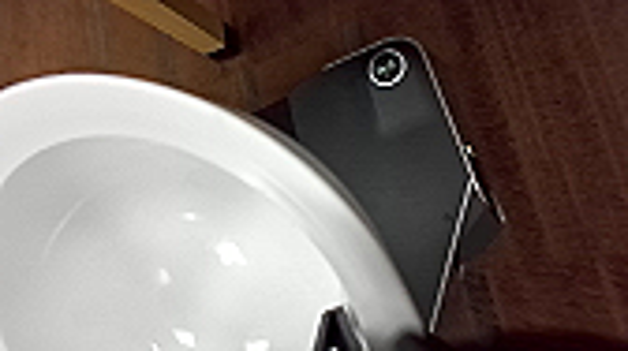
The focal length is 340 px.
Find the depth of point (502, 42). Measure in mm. Approx. 673 mm.
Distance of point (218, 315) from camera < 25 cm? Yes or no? Yes.
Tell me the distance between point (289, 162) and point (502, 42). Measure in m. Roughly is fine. Approx. 0.72 m.
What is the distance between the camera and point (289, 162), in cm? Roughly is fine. Approx. 13 cm.
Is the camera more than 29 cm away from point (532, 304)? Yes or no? Yes.
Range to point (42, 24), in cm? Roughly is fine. Approx. 142 cm.
